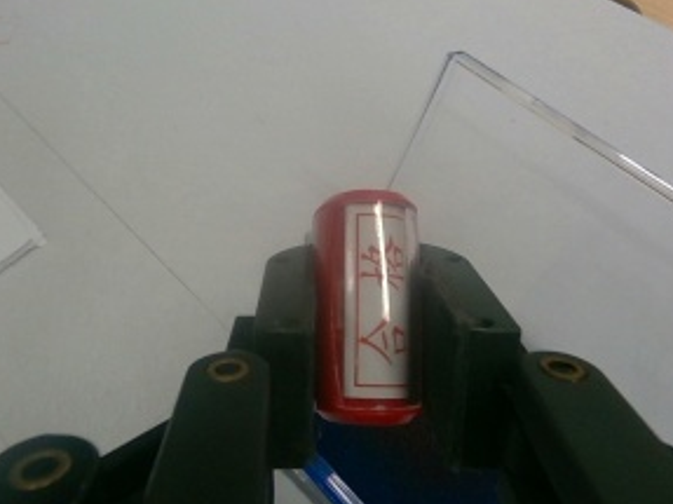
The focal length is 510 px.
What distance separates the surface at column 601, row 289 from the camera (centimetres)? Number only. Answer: 22.6
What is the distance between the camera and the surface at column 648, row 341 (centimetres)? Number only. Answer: 21.5
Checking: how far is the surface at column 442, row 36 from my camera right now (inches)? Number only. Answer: 11.8
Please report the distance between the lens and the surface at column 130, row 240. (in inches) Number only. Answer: 9.2
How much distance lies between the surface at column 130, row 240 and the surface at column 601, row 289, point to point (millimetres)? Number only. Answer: 213
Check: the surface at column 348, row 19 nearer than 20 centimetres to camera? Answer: no
